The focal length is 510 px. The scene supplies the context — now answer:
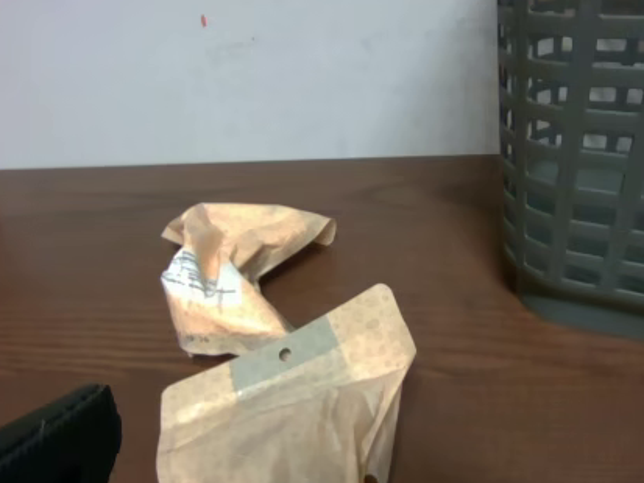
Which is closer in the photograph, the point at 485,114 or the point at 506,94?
the point at 506,94

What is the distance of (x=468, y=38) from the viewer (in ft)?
1.763

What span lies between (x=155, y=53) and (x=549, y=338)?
50.9 centimetres

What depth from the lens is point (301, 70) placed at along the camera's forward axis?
1.891 ft

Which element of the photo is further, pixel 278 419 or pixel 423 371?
pixel 423 371

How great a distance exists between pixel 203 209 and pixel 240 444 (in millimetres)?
223

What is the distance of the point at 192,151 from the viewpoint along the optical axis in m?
0.646

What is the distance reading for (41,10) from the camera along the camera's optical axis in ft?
1.879

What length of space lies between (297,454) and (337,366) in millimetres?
58

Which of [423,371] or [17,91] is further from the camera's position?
[17,91]

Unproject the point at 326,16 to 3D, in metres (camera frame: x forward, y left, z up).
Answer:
(0.542, -0.006, 0.243)

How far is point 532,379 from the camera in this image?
1.001ft

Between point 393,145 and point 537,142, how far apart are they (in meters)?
0.342

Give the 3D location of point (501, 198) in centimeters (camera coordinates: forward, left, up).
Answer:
(50.2, -18.2, 4.4)

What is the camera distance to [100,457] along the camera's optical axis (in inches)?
3.80

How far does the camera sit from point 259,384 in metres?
0.300

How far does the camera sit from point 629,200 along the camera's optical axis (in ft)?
0.886
